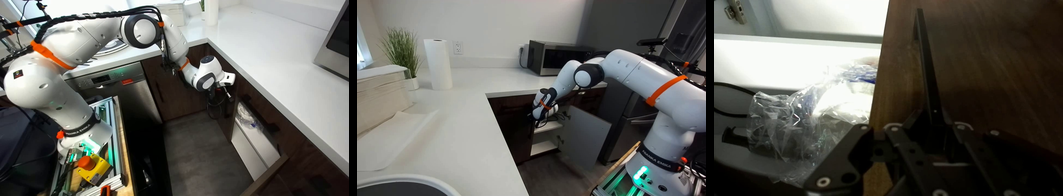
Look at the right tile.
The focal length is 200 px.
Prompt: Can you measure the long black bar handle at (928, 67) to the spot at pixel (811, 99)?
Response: 6.3 in

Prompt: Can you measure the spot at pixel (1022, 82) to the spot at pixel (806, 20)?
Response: 23.2 in

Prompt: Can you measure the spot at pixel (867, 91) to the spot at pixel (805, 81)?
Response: 7.3 in

